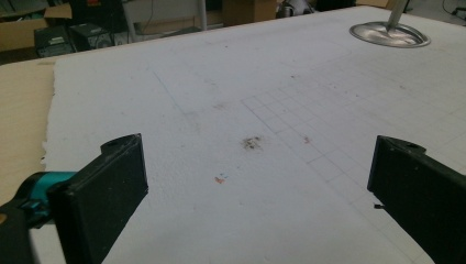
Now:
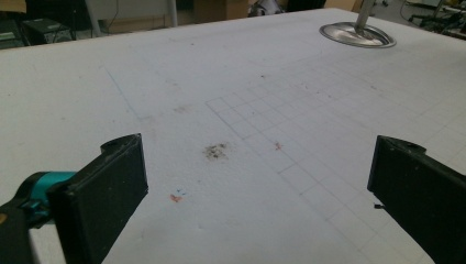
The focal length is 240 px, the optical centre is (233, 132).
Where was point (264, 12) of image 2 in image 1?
[292, 11]
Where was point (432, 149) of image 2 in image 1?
[459, 146]
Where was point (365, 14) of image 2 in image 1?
[398, 12]
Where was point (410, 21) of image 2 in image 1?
[454, 14]
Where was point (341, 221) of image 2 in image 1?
[363, 206]
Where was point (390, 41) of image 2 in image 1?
[424, 40]
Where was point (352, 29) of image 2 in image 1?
[383, 28]
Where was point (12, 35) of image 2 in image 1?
[62, 40]
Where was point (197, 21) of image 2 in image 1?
[225, 21]
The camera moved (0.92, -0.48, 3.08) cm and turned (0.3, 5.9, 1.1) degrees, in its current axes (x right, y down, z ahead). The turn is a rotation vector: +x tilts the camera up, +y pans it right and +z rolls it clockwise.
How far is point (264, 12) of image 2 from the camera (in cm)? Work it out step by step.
Same point in image 1: (292, 11)
Lens distortion: small
Without the rotation = (292, 11) rotated by (-0.3, -5.9, -1.1) degrees = (264, 14)
Disparity in y = 14 - 12 = 2 px, too small to triangulate
Estimated depth ≈ 242.0 cm
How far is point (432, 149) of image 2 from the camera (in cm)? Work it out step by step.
Same point in image 1: (459, 146)
Lens distortion: small
Without the rotation = (459, 146) rotated by (-0.3, -5.9, -1.1) degrees = (417, 142)
Disparity in x = 417 - 432 = -15 px
Pixels from centre = 417 - 233 = 184 px
Depth = (focal length · move right - pixels from centre · move ahead) / disparity = (240 · 0.92 - 184 · 3.08) / (-15) = (220.8 - 566.72) / (-15) = -345.92 / (-15) = 23.1 cm
